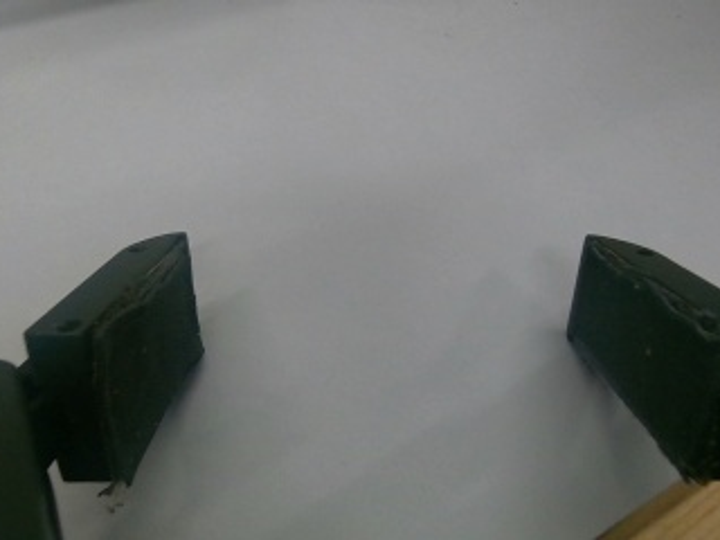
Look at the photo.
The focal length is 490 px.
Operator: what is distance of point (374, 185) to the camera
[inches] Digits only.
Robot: 5.2
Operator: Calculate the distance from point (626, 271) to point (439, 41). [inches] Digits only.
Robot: 4.9
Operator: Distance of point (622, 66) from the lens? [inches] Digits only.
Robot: 6.5
